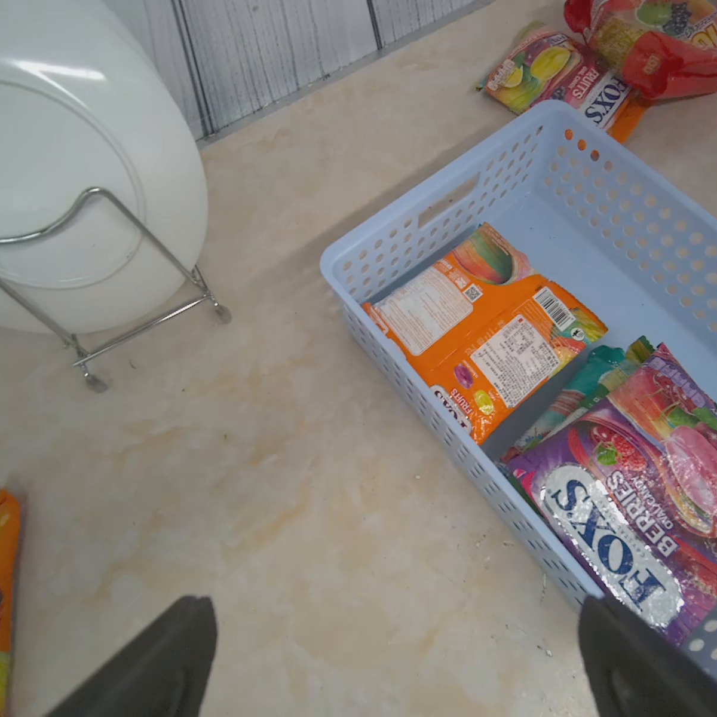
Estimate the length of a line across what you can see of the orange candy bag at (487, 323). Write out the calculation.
Real size ≈ 12.0 cm
Endpoints: (435, 264), (541, 384)
Size in pixels = √((541 - 435)² + (384 - 264)²) = 160 px
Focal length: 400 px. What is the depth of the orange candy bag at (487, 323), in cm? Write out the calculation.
Distance = focal length · real size / size in pixels = 400 · 12.0 / 160 = 30.0 cm
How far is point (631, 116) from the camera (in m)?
0.422
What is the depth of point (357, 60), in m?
0.478
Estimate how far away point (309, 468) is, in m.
0.311
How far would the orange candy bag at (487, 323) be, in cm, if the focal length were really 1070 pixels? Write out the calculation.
Distance = focal length · real size / size in pixels = 1070 · 12.0 / 160 = 80.2 cm
